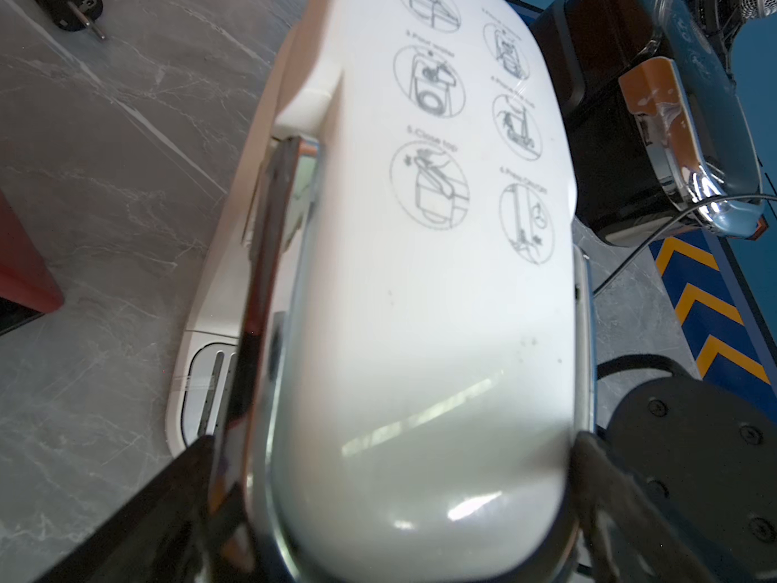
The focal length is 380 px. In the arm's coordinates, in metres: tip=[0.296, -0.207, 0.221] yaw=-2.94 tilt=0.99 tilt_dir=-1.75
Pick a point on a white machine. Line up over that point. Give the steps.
White machine: at (384, 364)
Going straight down, the gripper lands at: (397, 453)
Error right in the image ≈ -0.018 m
Error up in the image ≈ 0.017 m
Image right, in the arm's axes = (cos(yaw), sin(yaw)) = (cos(-2.94), sin(-2.94)) = (-0.980, -0.200)
Image up, in the arm's axes = (-sin(yaw), cos(yaw)) = (0.200, -0.980)
Move = error right × image right + error up × image up = -0.018 × (-0.980, -0.200) + 0.017 × (0.200, -0.980) = (0.021, -0.013) m
New position = tip + move = (0.296, -0.207) + (0.021, -0.013) = (0.317, -0.220) m
Distance to move = √(0.021² + (-0.013)²) = 0.025 m
Lined up before the move (within 0.02 m)? 0.025 ≥ 0.02, so no
